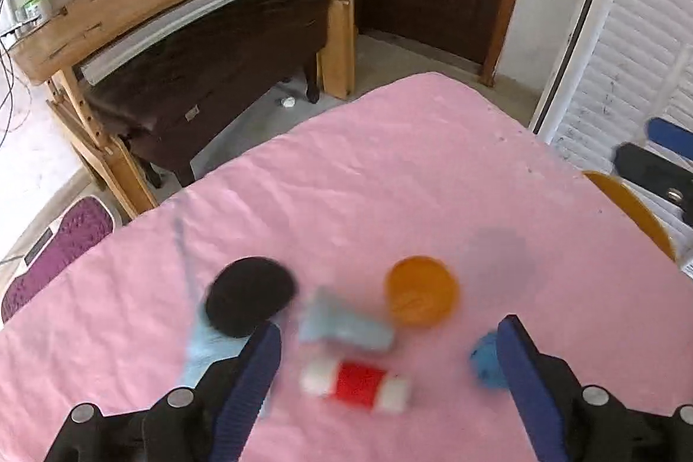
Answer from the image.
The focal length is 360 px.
Side to side, the width of the orange cup at (421, 291) is about 4 cm.
The segment joining the orange cup at (421, 291) and the black disc at (249, 297) has a length of 10 cm.
The camera depth at the orange cup at (421, 291) is 20 cm.
